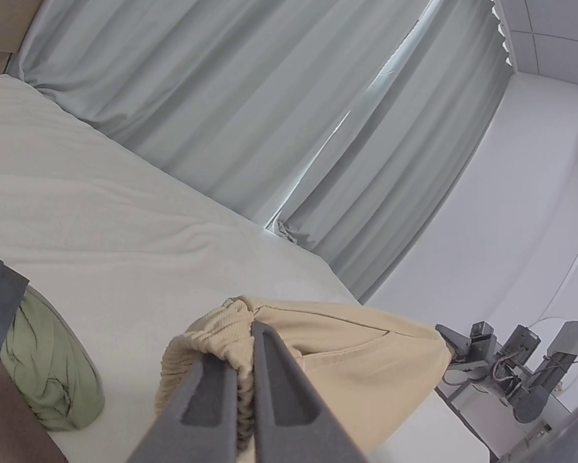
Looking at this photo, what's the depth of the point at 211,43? 85 cm
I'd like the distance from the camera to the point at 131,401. 25 cm
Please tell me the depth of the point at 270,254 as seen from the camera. 110 cm
